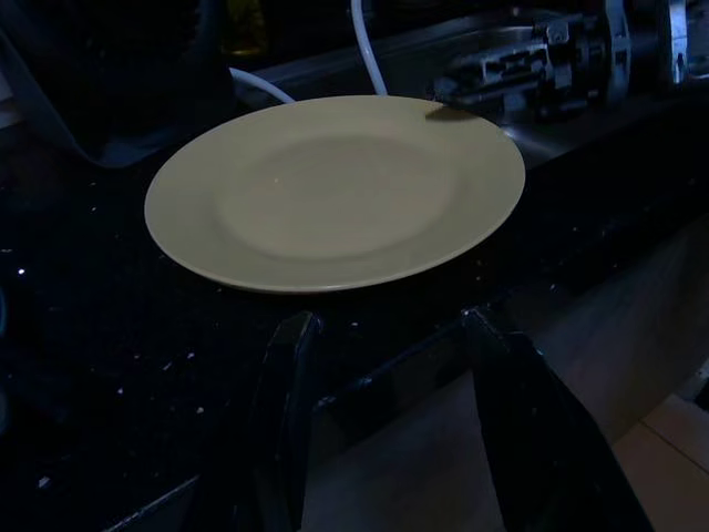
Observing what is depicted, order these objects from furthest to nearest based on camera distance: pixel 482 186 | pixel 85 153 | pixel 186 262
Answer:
1. pixel 85 153
2. pixel 482 186
3. pixel 186 262

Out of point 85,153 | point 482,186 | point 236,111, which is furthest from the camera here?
point 236,111

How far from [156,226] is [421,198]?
0.489ft

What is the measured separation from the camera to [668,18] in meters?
0.26

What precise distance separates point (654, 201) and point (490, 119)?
0.12 meters

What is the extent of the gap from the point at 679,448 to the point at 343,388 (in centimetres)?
108.2

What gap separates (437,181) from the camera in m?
0.28

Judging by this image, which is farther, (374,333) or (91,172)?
(91,172)

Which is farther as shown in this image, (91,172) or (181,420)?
(91,172)

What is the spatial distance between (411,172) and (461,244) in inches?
3.79

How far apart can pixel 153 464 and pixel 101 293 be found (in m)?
0.11

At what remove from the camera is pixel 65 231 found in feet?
0.90

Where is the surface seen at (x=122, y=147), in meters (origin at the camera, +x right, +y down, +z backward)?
(-0.189, -0.084, -0.341)

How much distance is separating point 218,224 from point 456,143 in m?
0.16

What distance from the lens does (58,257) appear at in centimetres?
25.3

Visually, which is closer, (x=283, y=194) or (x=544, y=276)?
(x=544, y=276)

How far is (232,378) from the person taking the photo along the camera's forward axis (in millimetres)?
182

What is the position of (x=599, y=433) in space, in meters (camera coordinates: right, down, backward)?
(0.036, 0.028, -0.069)

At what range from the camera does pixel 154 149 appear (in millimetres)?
357

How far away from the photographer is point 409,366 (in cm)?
19.1

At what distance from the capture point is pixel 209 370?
0.19m

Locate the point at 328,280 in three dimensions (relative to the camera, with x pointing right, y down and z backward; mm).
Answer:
(-17, 11, -202)

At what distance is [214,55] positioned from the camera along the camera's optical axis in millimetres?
368
